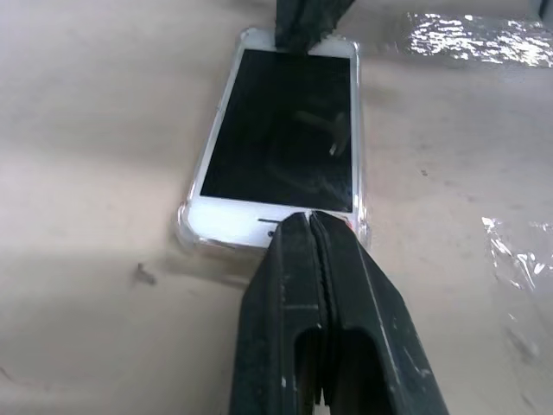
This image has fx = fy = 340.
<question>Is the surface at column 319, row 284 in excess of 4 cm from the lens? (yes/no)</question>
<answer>yes</answer>
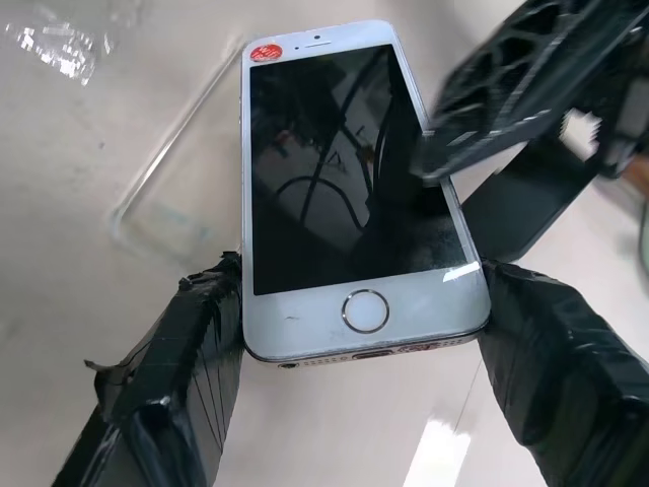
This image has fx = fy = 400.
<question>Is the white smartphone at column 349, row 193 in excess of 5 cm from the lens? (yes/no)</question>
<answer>yes</answer>
